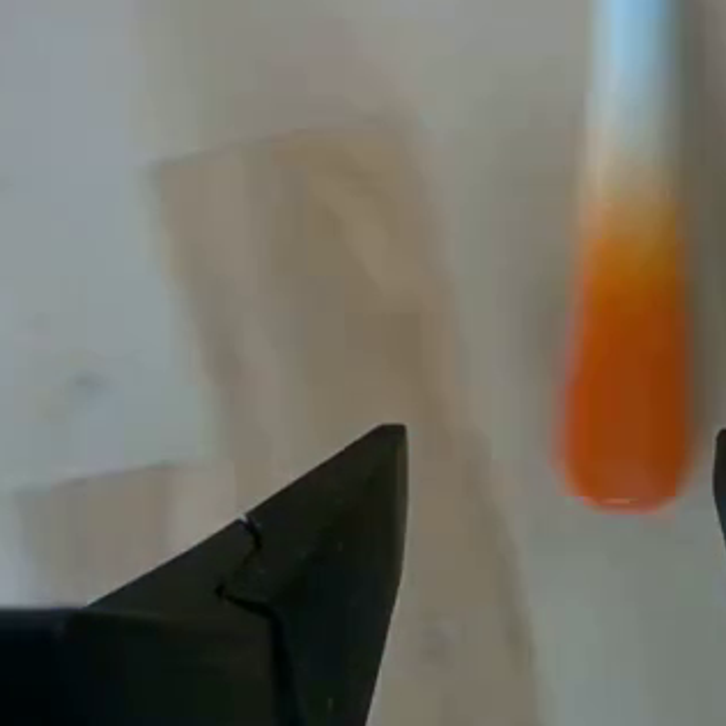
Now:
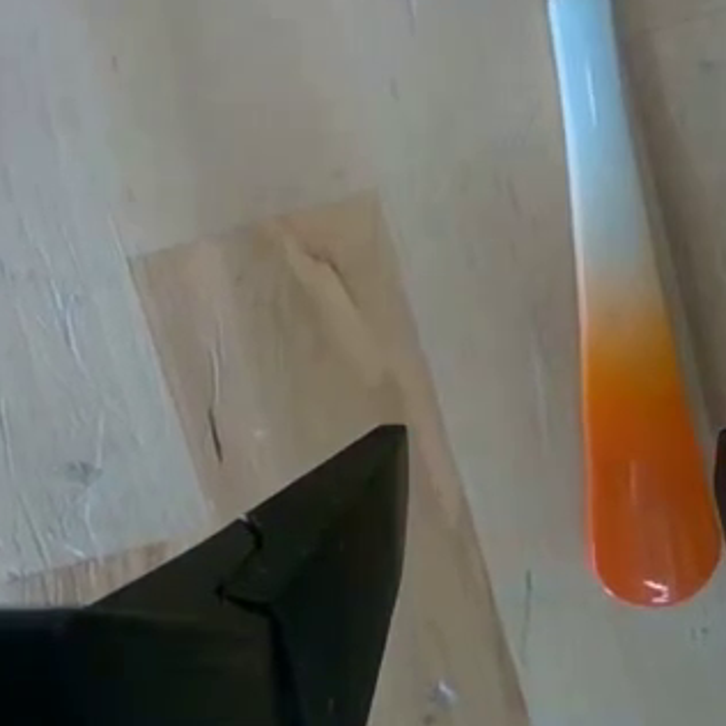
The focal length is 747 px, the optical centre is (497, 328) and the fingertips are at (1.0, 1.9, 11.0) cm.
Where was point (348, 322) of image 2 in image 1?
[369, 244]
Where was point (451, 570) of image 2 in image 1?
[462, 505]
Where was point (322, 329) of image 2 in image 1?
[343, 248]
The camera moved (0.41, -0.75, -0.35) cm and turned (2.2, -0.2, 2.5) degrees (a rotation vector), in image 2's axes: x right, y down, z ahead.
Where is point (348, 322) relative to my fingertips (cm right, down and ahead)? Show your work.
In image 1: (369, 244)
Lens distortion: small
Corrected for the turn = (369, 244) rotated by (-2.2, 0.2, -2.5) degrees = (369, 279)
Shift in y = 279 - 322 = -43 px
Pixels from centre = 279 - 328 = -49 px
Depth = (focal length * move down - pixels from centre * move ahead) / shift = (747 * (-0.75) - (-49) * (-0.35)) / (-43) = (-560.25 - 17.15) / (-43) = -577.4 / (-43) = 13.4 cm
Right of the camera = (x - centre x) * depth / focal length = (348 - 497) * 13.4 / 747 = -2.7 cm
Down from the camera = (y - centre y) * depth / focal length = (322 - 328) * 13.4 / 747 = -0.1 cm
Offset = (right, down, depth) - fingertips = (-2.7, -0.1, 13.4) - (1.0, 1.9, 11.0) = (-3.7, -2.0, 2.4) cm
Between the fingers? no
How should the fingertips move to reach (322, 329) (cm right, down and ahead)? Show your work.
In image 1: (343, 248)
Lens distortion: small
Corrected for the turn = (343, 248) rotated by (-2.2, 0.2, -2.5) degrees = (343, 284)
Shift in y = 284 - 329 = -45 px
Pixels from centre = 284 - 328 = -44 px
Depth = (focal length * move down - pixels from centre * move ahead) / shift = (747 * (-0.75) - (-44) * (-0.35)) / (-45) = (-560.25 - 15.4) / (-45) = -575.65 / (-45) = 12.8 cm
Right of the camera = (x - centre x) * depth / focal length = (322 - 497) * 12.8 / 747 = -3.0 cm
Down from the camera = (y - centre y) * depth / focal length = (329 - 328) * 12.8 / 747 = 0.0 cm
Offset = (right, down, depth) - fingertips = (-3.0, 0.0, 12.8) - (1.0, 1.9, 11.0) = (-4.0, -1.9, 1.8) cm
Between the fingers? no
